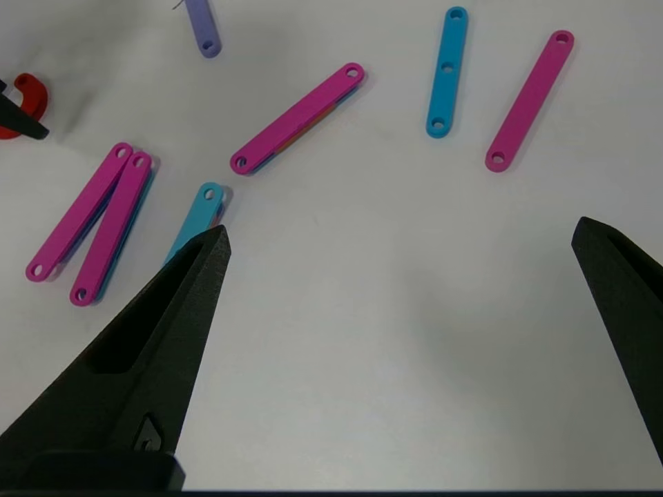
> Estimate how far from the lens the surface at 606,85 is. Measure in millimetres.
~314 mm.
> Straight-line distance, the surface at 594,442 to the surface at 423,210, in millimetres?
~179 mm.
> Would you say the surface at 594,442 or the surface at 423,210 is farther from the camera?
The surface at 423,210.
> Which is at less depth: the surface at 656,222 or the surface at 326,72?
The surface at 656,222.
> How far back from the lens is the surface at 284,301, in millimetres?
~320 mm.
